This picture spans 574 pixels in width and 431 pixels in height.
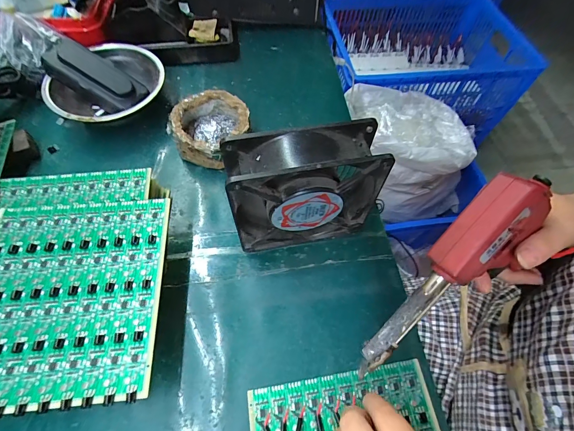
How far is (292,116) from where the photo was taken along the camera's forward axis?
1.286ft

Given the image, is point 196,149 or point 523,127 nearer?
point 196,149

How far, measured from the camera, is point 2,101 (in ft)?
1.190

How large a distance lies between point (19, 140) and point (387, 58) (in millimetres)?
1371

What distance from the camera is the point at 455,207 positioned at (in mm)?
1095

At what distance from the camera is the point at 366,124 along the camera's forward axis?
0.227 m

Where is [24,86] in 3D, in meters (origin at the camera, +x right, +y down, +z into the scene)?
(-0.302, -0.149, 0.359)

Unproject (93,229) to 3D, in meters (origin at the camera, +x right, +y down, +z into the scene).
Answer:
(-0.162, 0.012, 0.261)

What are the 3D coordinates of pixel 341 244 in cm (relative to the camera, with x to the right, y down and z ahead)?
(5.5, 3.0, 30.7)

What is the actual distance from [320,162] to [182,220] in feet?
0.573

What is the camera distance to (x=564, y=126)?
1548mm

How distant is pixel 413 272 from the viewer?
0.925 metres

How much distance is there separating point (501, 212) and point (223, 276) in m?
0.227

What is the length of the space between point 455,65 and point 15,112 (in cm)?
171.2

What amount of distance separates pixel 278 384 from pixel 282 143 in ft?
0.623

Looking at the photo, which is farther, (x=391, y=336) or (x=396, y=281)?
(x=396, y=281)

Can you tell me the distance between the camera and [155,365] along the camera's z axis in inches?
9.88

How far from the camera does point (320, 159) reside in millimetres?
210

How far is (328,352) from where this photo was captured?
0.261m

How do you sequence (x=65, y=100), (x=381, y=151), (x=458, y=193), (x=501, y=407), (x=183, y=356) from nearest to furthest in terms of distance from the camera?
(x=183, y=356), (x=501, y=407), (x=65, y=100), (x=381, y=151), (x=458, y=193)

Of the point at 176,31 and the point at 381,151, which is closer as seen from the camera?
the point at 176,31

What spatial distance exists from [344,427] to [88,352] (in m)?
0.180

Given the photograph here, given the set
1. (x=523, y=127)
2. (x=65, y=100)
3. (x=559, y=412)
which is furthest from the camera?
(x=523, y=127)
